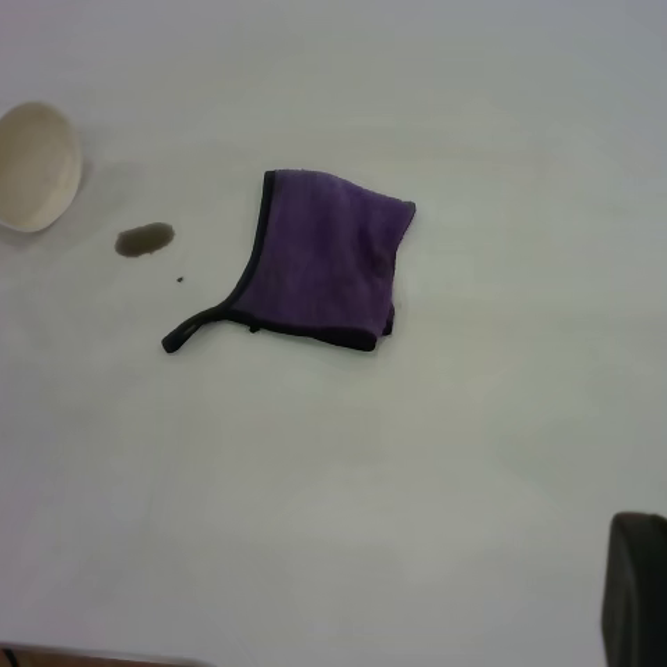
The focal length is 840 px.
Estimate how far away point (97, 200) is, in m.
0.615
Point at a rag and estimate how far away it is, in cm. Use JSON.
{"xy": [327, 266], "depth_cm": 56.4}
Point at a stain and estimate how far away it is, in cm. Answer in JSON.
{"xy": [142, 241], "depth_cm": 59.5}
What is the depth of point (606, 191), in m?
0.598
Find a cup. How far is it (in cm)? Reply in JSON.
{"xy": [27, 166], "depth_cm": 61.2}
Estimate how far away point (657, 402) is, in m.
0.513
